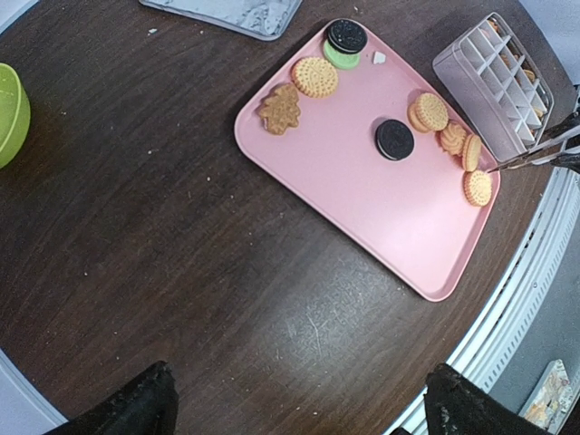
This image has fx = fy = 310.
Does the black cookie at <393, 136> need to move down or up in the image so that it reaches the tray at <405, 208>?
Down.
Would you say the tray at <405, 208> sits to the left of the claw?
No.
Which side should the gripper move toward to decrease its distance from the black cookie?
Right.
